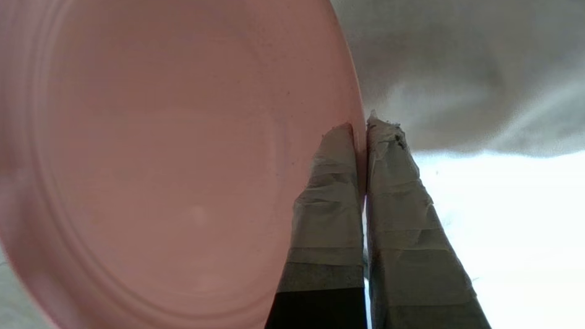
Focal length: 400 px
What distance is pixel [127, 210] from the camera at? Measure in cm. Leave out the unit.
20.9
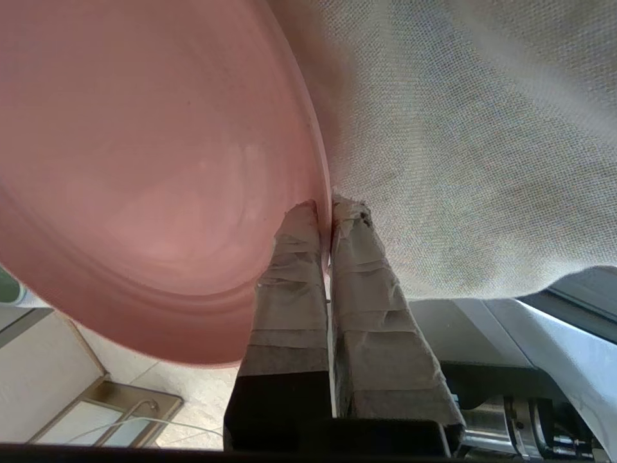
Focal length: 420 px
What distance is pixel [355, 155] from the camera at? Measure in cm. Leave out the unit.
13.7
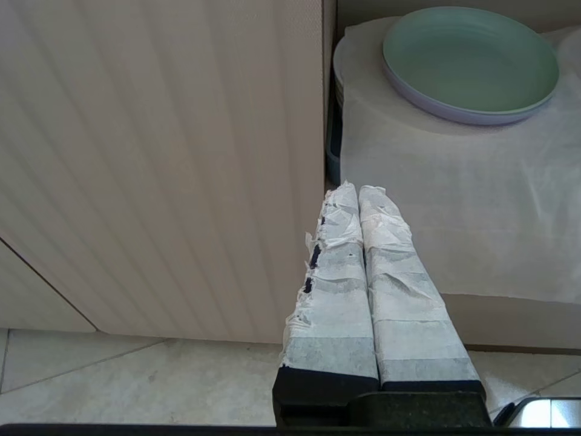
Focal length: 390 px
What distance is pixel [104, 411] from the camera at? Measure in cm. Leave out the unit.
70.0
